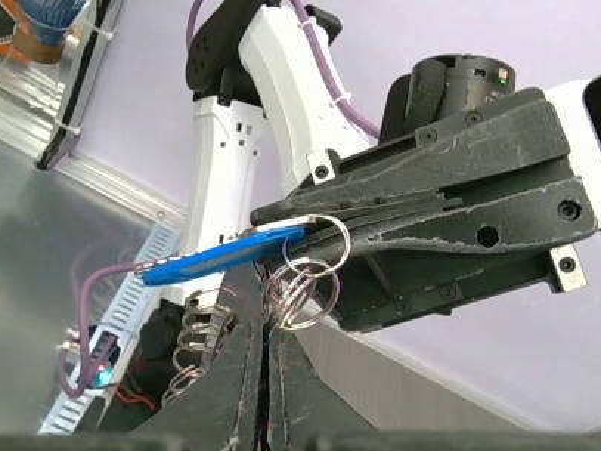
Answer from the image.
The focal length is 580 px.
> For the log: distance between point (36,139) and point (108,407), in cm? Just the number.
42.4
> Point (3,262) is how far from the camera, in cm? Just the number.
62.8
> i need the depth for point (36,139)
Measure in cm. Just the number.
80.3
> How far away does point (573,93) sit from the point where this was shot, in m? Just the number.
0.231
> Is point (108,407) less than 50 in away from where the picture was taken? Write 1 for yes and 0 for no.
1
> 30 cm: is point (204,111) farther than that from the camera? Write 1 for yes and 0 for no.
1
